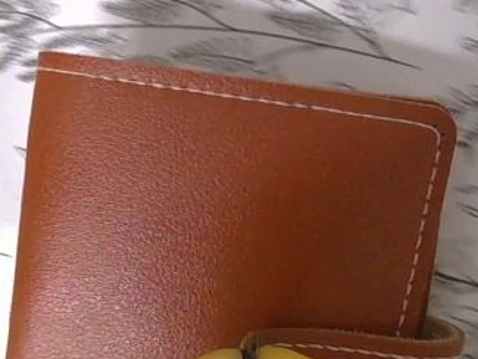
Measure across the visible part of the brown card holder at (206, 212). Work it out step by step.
Physical size: about 7.7 cm
Edges: (16, 266), (424, 309)
Size in pixels = sqrt((424 - 16)^2 + (309 - 266)^2) = 410 px
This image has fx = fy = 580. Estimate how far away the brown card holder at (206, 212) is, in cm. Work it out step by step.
Depth = focal length * physical size / size in pixels = 580 * 7.7 / 410 = 10.9 cm
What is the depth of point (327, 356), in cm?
9.6
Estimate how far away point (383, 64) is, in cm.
11.2
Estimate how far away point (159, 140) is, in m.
0.10
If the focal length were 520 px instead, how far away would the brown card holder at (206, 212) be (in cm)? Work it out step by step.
Depth = focal length * physical size / size in pixels = 520 * 7.7 / 410 = 9.8 cm
